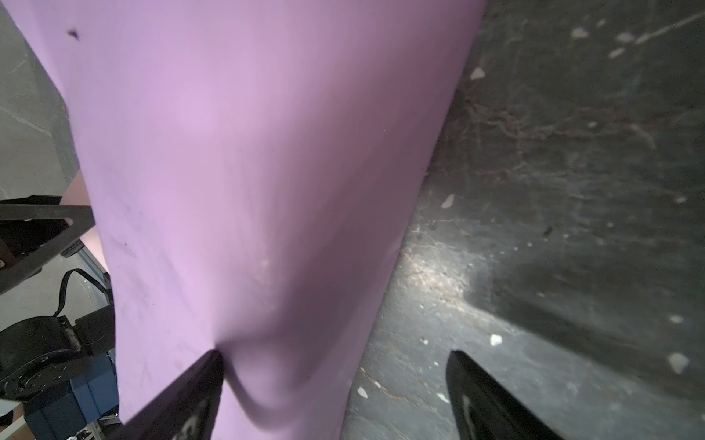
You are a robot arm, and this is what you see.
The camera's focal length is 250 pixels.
Please tell me the depth of point (590, 274) as seen from the camera.
Point (590, 274) lies at roughly 8.6 cm from the camera.
Straight-line distance, point (556, 118) to point (520, 315)?
The direct distance between point (556, 118) and point (520, 315) works out to 7.1 cm.
Point (595, 123) further away than point (182, 345)? Return a boolean.
false
If you measured straight from point (595, 123) to point (182, 345) with a ruler, what would you get?
Going straight from point (595, 123) to point (182, 345) covers 17.8 cm.
Checking: how far is point (520, 315) from my camera right now?
The depth of point (520, 315) is 10.2 cm.
does point (556, 118) sit further than 4.1 cm away from the lens
Return a boolean.
true
How much extra depth does point (414, 222) have over point (623, 108)?
In this image, point (414, 222) is behind point (623, 108) by roughly 4.3 cm.
